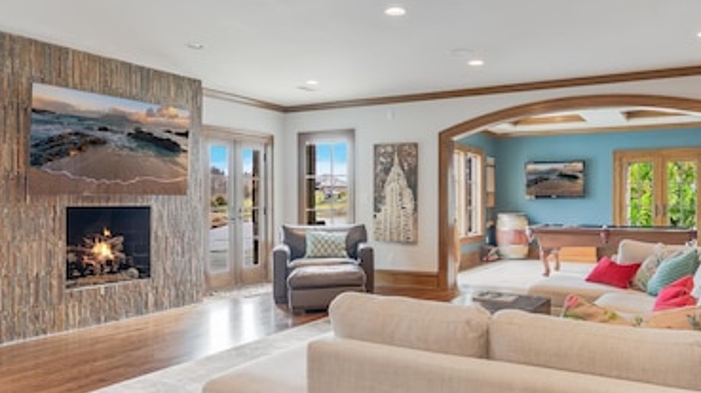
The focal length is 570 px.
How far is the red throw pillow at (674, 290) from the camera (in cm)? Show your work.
Opposite edges: (653, 306), (696, 300)
True size ~ 27.3 cm
Size in the image = sqrt((696 - 653)**2 + (306 - 300)**2) = 43 px
Depth = focal length * true size / size in the image = 570 * 27.3 / 43 = 361.9 cm
